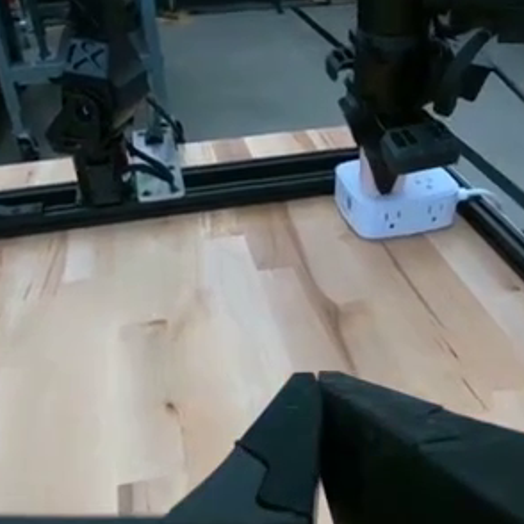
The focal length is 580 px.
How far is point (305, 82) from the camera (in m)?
3.150
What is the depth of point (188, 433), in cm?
39.3
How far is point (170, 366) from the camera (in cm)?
44.5
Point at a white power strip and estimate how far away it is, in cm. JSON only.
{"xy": [416, 211], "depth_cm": 56.1}
